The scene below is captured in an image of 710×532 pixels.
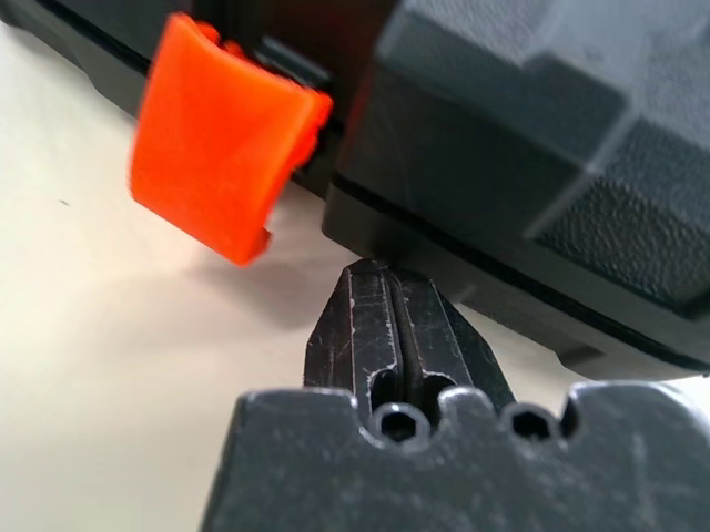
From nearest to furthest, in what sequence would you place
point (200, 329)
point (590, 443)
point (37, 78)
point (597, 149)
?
point (590, 443) → point (597, 149) → point (200, 329) → point (37, 78)

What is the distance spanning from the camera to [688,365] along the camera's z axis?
8.0 centimetres

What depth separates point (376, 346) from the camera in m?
0.063

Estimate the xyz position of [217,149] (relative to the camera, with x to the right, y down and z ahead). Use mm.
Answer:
(-22, -19, 73)

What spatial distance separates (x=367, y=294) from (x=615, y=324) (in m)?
0.047

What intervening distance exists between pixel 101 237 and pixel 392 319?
7.7 cm

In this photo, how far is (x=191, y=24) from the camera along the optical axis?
0.068 meters

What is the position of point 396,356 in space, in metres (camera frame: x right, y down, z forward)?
(0.006, 0.013, 0.062)

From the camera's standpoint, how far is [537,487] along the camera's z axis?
4.1cm

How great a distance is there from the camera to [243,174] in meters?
0.072

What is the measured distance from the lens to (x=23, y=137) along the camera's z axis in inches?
4.42

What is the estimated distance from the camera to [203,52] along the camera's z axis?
0.068 m

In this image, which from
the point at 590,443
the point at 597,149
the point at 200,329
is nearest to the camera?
the point at 590,443

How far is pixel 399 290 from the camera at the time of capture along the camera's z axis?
77 mm

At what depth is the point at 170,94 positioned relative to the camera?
72mm

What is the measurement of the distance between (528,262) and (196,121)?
61 mm

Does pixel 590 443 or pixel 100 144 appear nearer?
pixel 590 443

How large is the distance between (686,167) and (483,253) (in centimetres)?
3.3

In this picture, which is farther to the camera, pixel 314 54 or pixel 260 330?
pixel 260 330

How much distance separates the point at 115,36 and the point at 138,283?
0.178 feet

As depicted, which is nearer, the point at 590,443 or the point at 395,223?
the point at 590,443

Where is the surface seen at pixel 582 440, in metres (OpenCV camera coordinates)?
(0.024, 0.019, 0.045)
